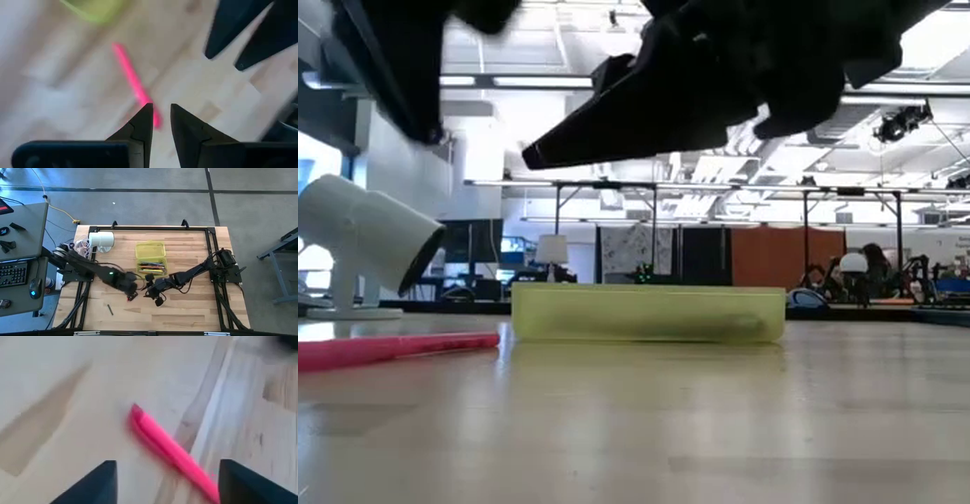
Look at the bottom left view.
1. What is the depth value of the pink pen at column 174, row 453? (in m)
Approximately 0.231 metres.
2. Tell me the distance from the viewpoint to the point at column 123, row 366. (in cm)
Approximately 28.0 centimetres.
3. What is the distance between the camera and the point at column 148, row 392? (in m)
Approximately 0.269 metres.
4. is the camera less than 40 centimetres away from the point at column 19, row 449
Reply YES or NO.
YES.
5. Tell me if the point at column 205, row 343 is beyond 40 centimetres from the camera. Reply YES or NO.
NO.
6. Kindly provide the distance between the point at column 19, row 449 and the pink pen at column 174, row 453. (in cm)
Approximately 10.5 centimetres.
